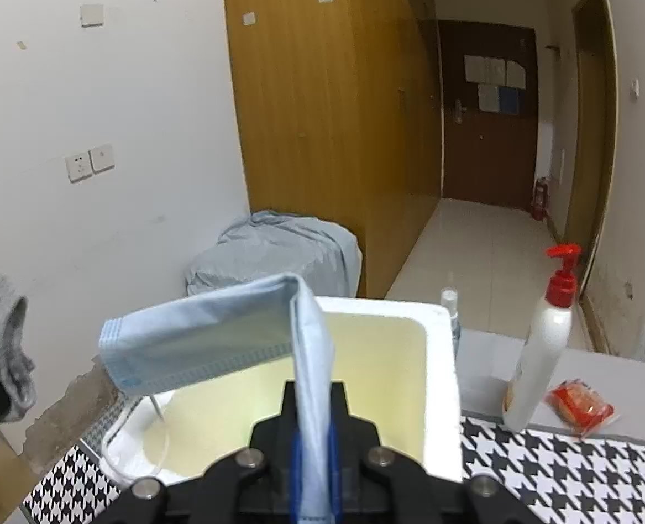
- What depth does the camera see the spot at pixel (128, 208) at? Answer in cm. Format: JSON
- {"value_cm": 102}
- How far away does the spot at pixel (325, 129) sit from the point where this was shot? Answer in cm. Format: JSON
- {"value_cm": 130}
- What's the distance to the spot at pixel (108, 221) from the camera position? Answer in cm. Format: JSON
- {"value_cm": 95}
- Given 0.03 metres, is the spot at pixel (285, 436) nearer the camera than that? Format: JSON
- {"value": false}
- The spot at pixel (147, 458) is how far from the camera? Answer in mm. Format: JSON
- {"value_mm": 131}
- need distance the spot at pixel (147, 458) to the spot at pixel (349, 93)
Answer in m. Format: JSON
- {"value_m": 1.31}
